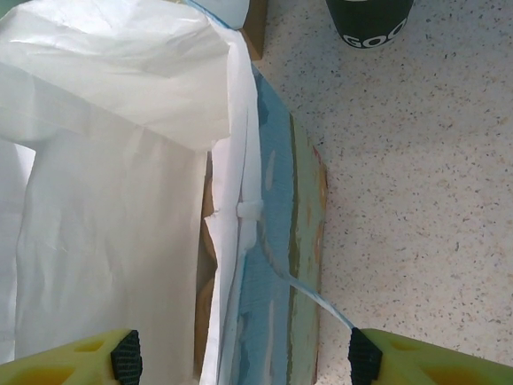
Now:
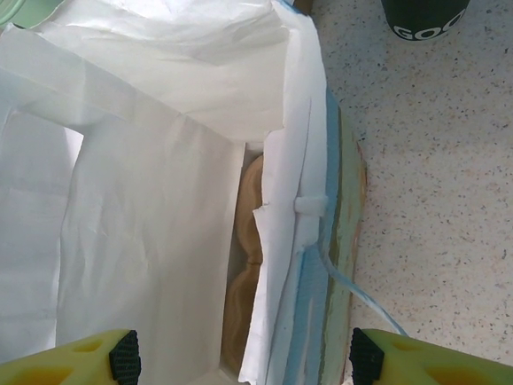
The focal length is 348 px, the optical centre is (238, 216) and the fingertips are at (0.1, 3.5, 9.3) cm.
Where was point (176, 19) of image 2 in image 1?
[118, 34]
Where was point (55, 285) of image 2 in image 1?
[12, 305]
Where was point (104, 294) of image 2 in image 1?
[66, 311]
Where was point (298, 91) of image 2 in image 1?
[238, 101]
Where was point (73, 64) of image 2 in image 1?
[20, 80]
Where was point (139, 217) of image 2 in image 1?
[101, 231]
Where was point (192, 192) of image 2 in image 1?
[155, 203]
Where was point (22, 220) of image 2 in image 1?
out of view
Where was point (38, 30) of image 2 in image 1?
out of view
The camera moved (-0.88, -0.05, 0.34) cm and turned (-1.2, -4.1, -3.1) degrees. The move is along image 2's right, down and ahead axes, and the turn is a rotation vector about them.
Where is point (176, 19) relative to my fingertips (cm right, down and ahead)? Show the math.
Same point in image 1: (118, 34)
Lens distortion: small
Without the rotation = (118, 34) rotated by (1.2, 4.1, 3.1) degrees = (154, 23)
Parallax in x = 154 − 176 = -22 px
Pixels from centre = 154 − 238 = -84 px
Depth = (focal length × move right − pixels from centre × move ahead) / parallax = (348 × (-0.88) − (-84) × 0.34) / (-22) = (-306.24 − (-28.56)) / (-22) = -277.68 / (-22) = 12.6 cm
Right of the camera = (x − centre x) × depth / focal length = (176 − 238) × 12.6 / 348 = -2.2 cm
Down from the camera = (y − centre y) × depth / focal length = (19 − 216) × 12.6 / 348 = -7.1 cm
Offset = (right, down, depth) − fingertips = (-2.2, -7.1, 12.6) − (0.1, 3.5, 9.3) = (-2.3, -10.6, 3.3) cm
Is that point where the fingertips would close? no
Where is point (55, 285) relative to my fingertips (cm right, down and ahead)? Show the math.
Same point in image 1: (12, 305)
Lens distortion: small, but the point shifts too little to triangulate reliably
Depth by eye ≈ 18.5 cm
Right of the camera = (x − centre x) × depth / focal length = (55 − 238) × 18.5 / 348 = -9.7 cm
Down from the camera = (y − centre y) × depth / focal length = (285 − 216) × 18.5 / 348 = 3.7 cm
Offset = (right, down, depth) − fingertips = (-9.7, 3.7, 18.5) − (0.1, 3.5, 9.3) = (-9.8, 0.2, 9.2) cm
Is that point where the fingertips would close? no
